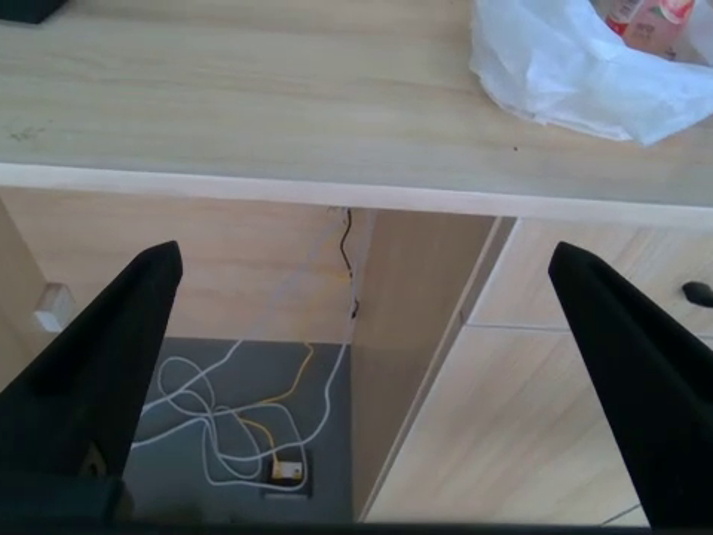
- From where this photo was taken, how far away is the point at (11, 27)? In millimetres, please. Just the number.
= 422
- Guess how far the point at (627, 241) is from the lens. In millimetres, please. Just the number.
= 371
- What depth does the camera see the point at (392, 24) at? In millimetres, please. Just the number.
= 493
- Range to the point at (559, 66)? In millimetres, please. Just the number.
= 323
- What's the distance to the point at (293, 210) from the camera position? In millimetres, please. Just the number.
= 951
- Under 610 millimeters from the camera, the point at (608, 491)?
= No
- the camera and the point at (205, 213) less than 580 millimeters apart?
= No
